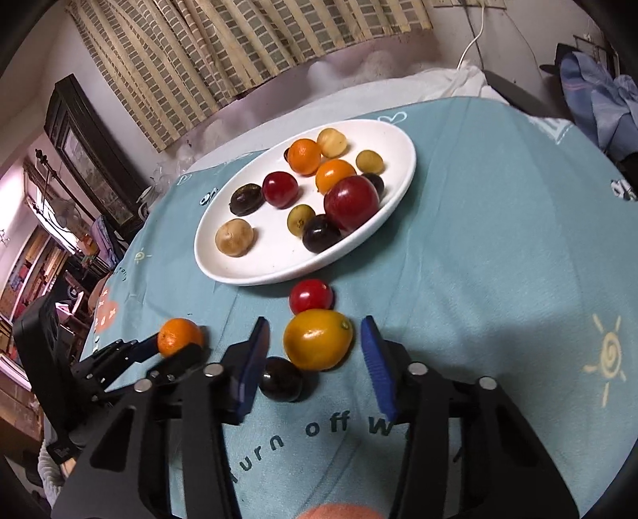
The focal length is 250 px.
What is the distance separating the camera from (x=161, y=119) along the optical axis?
0.895m

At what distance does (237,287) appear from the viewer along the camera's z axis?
0.228 metres

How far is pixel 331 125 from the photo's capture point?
0.301 metres

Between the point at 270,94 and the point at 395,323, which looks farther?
the point at 270,94

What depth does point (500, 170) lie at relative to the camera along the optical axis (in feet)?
0.476

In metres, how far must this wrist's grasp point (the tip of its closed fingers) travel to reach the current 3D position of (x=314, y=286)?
0.038

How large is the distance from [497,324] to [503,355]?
1.8cm

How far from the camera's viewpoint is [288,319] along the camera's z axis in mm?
181

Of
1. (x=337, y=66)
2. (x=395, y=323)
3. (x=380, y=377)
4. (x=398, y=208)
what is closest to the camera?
(x=380, y=377)

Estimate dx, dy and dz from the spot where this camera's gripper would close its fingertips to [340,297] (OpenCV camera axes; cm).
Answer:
(1.6, -1.1, 4.1)

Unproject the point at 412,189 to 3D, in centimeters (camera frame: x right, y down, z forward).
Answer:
(8.3, -6.1, 19.3)

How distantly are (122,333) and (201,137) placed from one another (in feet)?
3.866

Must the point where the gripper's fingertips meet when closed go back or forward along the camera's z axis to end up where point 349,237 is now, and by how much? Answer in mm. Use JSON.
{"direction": "forward", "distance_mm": 26}

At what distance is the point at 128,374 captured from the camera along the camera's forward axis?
22.4 centimetres

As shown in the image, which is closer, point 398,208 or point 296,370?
point 296,370

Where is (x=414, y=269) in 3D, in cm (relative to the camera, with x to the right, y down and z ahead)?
(6.6, 0.6, 15.4)

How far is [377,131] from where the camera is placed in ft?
0.825

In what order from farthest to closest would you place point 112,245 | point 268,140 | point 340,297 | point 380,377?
point 112,245 → point 268,140 → point 340,297 → point 380,377

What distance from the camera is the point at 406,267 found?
16.0 centimetres

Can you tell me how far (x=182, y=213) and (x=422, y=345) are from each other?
47.7 centimetres

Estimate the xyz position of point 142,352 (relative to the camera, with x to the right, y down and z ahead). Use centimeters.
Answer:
(-16.3, 8.7, 17.7)

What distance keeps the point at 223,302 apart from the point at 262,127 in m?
0.521

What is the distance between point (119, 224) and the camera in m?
1.469

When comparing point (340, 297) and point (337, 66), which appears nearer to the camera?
point (340, 297)

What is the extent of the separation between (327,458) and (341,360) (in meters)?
0.062

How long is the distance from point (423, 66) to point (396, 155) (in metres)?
0.879

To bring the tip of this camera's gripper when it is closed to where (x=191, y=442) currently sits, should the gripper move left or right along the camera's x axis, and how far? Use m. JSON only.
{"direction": "left", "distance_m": 0.033}
